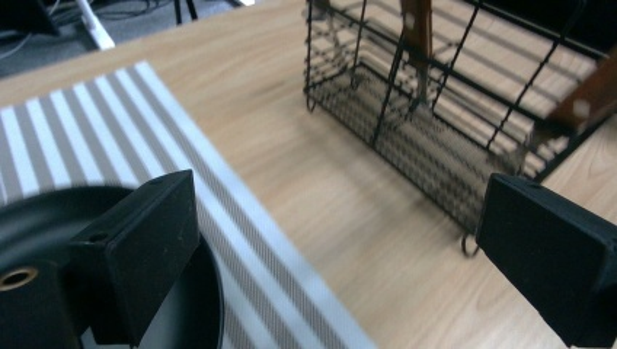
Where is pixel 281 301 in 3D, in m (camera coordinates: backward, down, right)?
(-0.213, 0.086, -0.018)

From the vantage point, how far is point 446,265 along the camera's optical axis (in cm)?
23.2

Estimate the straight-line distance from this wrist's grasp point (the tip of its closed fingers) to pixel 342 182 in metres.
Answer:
0.164

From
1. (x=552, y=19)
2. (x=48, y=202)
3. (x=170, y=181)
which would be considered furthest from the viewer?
(x=552, y=19)

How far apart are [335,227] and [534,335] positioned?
0.488ft

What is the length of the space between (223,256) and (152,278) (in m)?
0.168

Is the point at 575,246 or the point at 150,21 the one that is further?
the point at 150,21

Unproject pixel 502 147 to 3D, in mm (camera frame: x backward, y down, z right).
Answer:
(-293, -25, 181)

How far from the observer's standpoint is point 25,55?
138.2 centimetres

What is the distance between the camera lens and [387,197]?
0.268 metres

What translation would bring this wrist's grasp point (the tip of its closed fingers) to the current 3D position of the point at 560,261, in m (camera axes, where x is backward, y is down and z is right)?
(0.047, 0.011, 0.044)

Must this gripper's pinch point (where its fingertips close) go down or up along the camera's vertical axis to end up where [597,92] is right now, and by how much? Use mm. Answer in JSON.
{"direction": "up", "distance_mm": 48}

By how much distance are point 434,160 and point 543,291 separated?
233 mm

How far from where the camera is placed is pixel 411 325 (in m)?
0.207

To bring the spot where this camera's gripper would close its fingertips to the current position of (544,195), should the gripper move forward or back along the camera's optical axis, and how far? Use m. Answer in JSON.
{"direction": "back", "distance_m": 0.038}

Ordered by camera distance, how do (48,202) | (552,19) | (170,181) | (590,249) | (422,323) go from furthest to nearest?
(552,19)
(48,202)
(422,323)
(170,181)
(590,249)

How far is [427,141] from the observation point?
12.08 inches

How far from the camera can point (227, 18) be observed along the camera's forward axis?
0.447m

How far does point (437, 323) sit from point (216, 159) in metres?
0.218

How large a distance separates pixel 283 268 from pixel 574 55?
18.47 inches

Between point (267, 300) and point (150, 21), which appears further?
point (150, 21)

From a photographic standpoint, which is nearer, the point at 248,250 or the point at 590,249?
the point at 590,249

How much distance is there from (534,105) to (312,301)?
328 millimetres

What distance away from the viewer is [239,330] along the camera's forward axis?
201 millimetres

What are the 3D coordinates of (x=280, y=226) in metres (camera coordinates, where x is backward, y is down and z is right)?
(-0.248, 0.040, -0.022)

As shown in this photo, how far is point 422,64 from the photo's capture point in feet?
0.743

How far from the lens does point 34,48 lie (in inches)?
55.66
